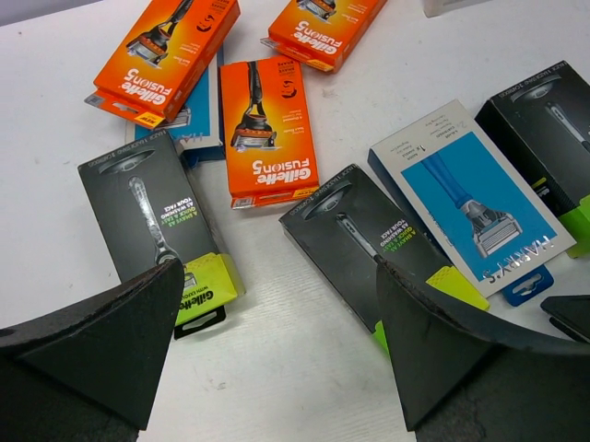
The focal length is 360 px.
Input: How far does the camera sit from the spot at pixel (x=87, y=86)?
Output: 48.6 cm from the camera.
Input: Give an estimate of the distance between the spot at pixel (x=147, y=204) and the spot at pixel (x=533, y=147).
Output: 37.9 cm or so.
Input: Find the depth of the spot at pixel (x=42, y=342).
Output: Roughly 6.8 cm from the viewpoint.
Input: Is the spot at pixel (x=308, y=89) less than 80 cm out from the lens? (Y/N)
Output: Y
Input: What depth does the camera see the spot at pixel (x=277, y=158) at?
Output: About 40.5 cm.
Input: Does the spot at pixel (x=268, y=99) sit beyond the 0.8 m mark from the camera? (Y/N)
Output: N
